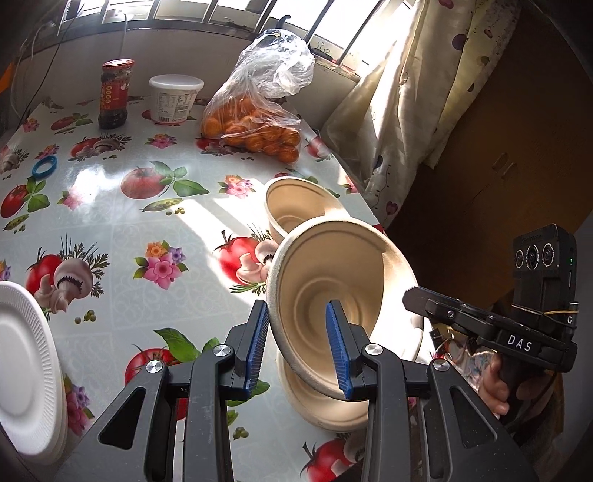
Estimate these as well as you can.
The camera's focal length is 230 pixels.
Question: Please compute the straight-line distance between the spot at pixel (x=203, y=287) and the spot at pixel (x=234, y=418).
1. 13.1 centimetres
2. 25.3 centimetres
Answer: 1. 13.1 centimetres

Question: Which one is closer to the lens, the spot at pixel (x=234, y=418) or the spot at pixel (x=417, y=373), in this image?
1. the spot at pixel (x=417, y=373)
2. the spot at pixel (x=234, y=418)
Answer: 1. the spot at pixel (x=417, y=373)

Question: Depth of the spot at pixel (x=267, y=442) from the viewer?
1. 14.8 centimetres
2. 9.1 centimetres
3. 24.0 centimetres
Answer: 1. 14.8 centimetres

